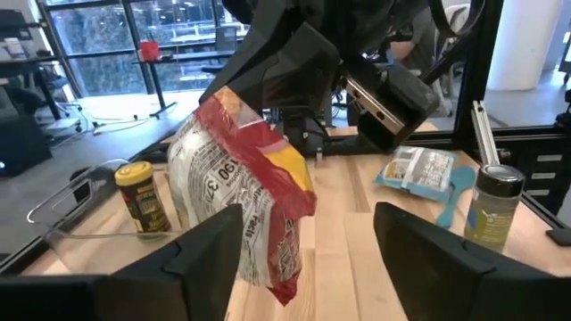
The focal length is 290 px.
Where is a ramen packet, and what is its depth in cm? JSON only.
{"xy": [235, 163], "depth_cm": 13.2}
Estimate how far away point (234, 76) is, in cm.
16.8
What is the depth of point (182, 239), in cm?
7.4
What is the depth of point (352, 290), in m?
0.33
